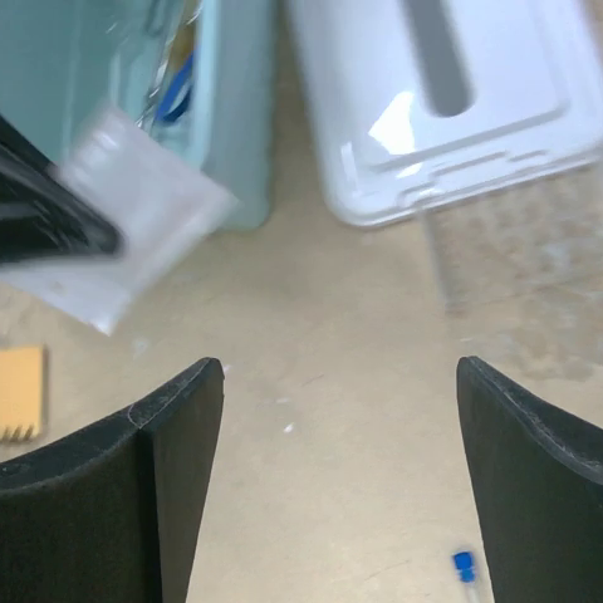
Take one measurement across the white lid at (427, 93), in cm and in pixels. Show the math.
Actual size ≈ 21.5 cm
Edges: (311, 117), (602, 59)
Size in the image = √((602 − 311)² + (117 − 59)²) = 297 px
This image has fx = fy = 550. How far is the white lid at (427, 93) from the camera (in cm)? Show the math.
Depth = focal length × actual size / size in the image = 550 × 21.5 / 297 = 39.8 cm
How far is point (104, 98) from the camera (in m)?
0.50
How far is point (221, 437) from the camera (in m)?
0.43
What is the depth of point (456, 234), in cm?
40.4
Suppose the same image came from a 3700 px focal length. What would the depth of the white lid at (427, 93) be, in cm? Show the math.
Depth = focal length × actual size / size in the image = 3700 × 21.5 / 297 = 267.8 cm
